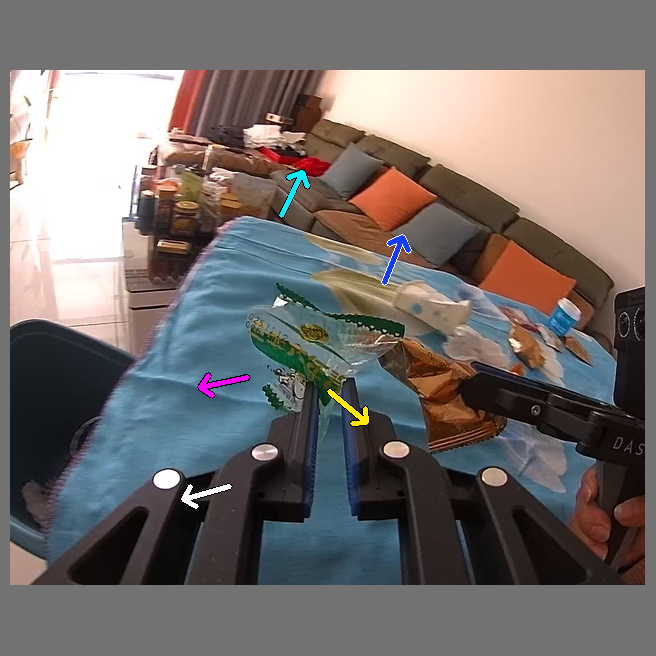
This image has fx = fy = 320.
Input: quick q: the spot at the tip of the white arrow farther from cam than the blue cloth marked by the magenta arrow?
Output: Nope.
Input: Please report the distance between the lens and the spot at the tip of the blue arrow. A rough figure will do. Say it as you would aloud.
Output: One hundred seventy-five centimetres.
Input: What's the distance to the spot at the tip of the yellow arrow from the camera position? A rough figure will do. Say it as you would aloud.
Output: Nine centimetres.
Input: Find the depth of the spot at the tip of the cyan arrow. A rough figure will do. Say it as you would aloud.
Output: Two hundred thirty-four centimetres.
